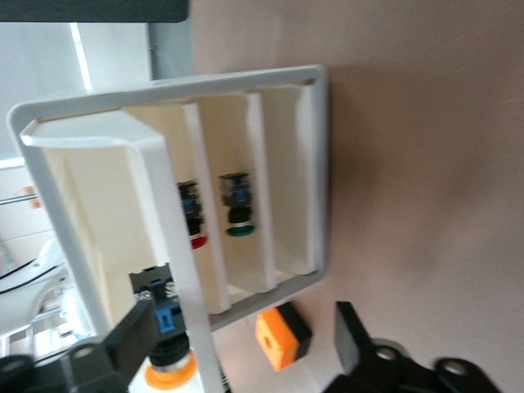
### Operator check: the button located at (x=169, y=365) left or right of TCP?
Left.

### How much farther forward along the tool axis is the button located at (x=169, y=365) than the fingertips in cm?
Roughly 4.3 cm.

### What's the vertical misalignment between the gripper heading and the button located at (x=169, y=365), seen in the wrist cam in cm?
5.3 cm down.

